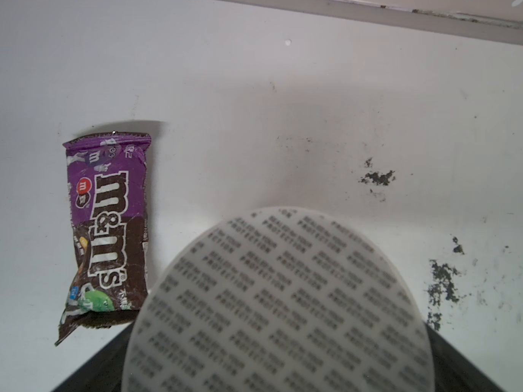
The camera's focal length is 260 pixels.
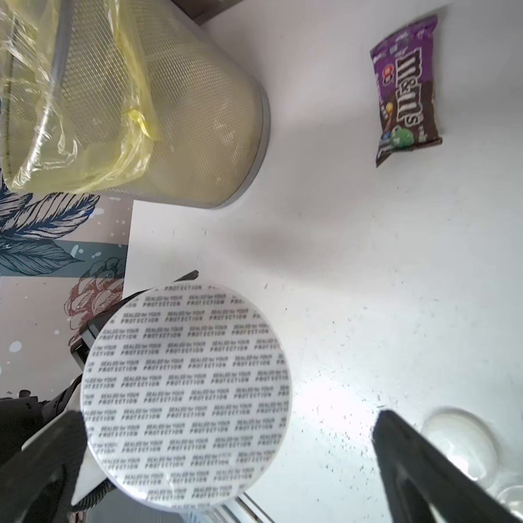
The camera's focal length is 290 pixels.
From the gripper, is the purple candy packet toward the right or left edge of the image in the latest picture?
right
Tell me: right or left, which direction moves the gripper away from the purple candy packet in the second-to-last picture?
right
